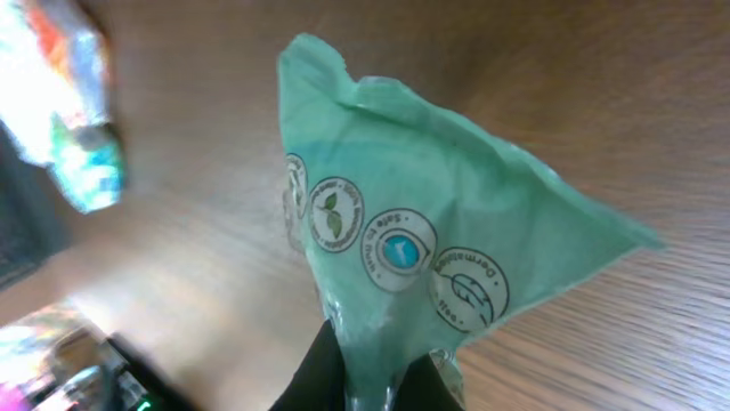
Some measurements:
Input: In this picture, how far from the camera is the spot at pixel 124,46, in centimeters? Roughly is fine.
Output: 23 centimeters or so.
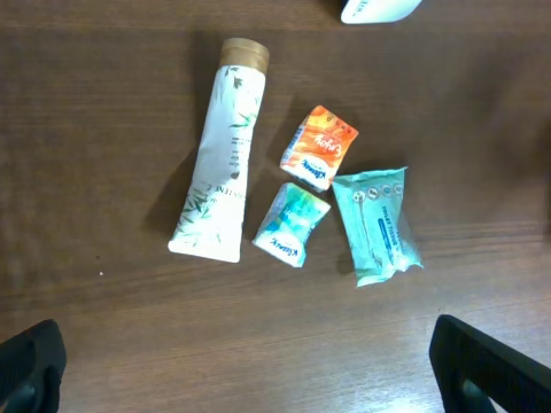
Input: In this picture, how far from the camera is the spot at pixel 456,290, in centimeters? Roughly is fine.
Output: 46 centimeters or so.
